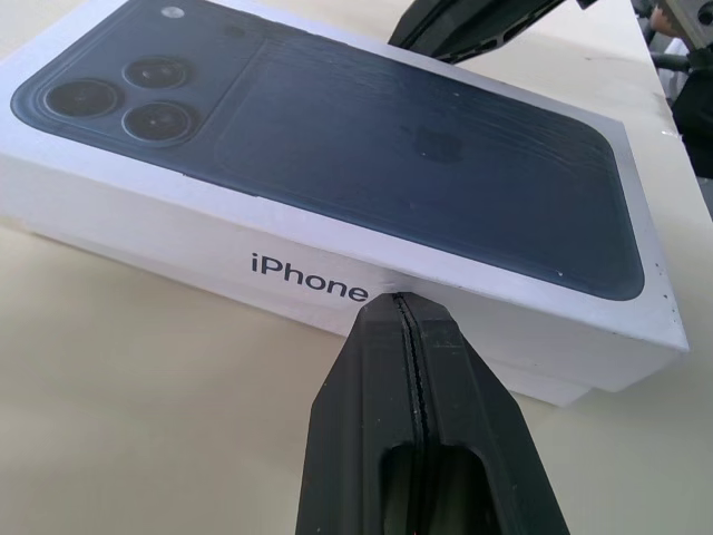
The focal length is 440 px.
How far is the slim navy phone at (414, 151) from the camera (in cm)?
12.0
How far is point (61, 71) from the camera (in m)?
0.108
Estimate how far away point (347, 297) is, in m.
0.104
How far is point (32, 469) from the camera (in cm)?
9.5
